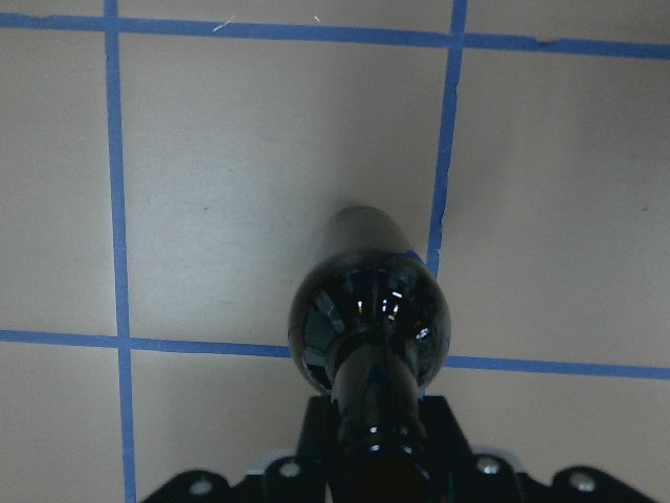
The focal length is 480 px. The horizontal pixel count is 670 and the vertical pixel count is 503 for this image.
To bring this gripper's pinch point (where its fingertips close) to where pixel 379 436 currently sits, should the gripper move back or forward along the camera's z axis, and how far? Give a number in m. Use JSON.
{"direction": "back", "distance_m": 0.039}

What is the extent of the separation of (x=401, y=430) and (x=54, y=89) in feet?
1.18

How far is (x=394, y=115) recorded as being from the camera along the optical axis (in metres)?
0.35

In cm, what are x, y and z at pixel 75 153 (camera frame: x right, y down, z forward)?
(-19.7, -7.2, 36.1)

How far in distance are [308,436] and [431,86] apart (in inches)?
11.00

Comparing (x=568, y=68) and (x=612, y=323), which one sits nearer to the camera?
(x=568, y=68)

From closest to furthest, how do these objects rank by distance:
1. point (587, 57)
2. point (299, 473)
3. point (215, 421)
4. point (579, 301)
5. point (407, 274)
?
point (299, 473) → point (407, 274) → point (587, 57) → point (579, 301) → point (215, 421)

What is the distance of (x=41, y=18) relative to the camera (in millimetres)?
340

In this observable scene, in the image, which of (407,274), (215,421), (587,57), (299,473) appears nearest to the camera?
(299,473)

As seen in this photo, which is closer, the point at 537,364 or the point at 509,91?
the point at 509,91

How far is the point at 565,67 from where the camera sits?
338mm

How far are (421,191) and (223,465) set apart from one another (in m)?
0.29

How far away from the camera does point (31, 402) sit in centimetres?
40.9

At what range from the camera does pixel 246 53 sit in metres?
0.34

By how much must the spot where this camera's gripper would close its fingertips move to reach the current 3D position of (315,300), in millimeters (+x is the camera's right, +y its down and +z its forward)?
(-22, -38, 43)

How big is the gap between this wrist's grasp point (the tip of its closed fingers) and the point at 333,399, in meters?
0.02

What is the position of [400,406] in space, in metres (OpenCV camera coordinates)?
(0.017, 0.043, 0.134)

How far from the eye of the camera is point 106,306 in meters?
0.39

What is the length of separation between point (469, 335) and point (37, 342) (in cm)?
35.2

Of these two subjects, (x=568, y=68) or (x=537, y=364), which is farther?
(x=537, y=364)

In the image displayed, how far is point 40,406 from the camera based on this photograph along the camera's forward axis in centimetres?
41.0

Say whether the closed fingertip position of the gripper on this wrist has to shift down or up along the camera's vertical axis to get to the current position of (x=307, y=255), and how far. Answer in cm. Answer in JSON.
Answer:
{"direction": "up", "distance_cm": 5.5}

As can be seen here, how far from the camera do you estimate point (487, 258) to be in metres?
0.37

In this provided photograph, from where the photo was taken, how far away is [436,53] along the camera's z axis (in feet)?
1.11

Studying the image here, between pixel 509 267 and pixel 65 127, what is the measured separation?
13.75 inches

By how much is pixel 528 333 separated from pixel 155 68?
345 mm

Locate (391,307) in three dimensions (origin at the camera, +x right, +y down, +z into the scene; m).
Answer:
(0.020, 0.023, 0.191)
